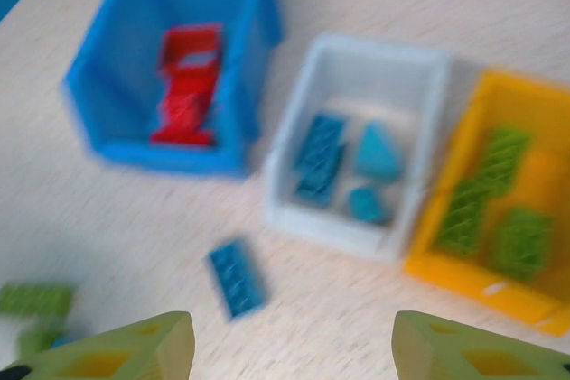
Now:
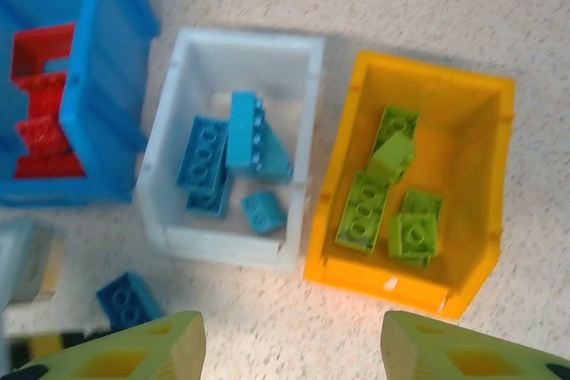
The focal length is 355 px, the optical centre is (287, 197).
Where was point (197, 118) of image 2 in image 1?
[319, 114]
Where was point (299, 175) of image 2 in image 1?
[418, 170]
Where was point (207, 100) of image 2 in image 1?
[323, 102]
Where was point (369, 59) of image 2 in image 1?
[496, 77]
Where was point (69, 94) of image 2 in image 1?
[228, 74]
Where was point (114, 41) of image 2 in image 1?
[258, 39]
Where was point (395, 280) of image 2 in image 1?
[499, 285]
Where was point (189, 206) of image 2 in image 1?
[299, 189]
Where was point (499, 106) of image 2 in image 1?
out of view
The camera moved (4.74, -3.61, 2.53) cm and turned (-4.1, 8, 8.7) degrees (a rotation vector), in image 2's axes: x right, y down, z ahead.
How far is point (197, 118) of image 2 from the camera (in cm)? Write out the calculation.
Same point in image 1: (319, 114)
Lens distortion: small
With the camera's turn undone = (319, 114) rotated by (4.1, -8, -8.7) degrees = (255, 87)
Disparity in x = 255 − 197 = 58 px
Pixels from centre = 255 − 287 = -32 px
Depth = (focal length × move right − pixels from centre × move ahead) / disparity = (355 × 4.74 − (-32) × 2.53) / 58 = (1682.7 − (-80.96)) / 58 = 1763.66 / 58 = 30.4 cm
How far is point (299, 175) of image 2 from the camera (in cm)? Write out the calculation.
Same point in image 1: (418, 170)
Lens distortion: small
With the camera's turn undone = (418, 170) rotated by (4.1, -8, -8.7) degrees = (358, 131)
Disparity in x = 358 − 299 = 59 px
Pixels from centre = 358 − 287 = 71 px
Depth = (focal length × move right − pixels from centre × move ahead) / disparity = (355 × 4.74 − 71 × 2.53) / 59 = (1682.7 − 179.63) / 59 = 1503.07 / 59 = 25.5 cm
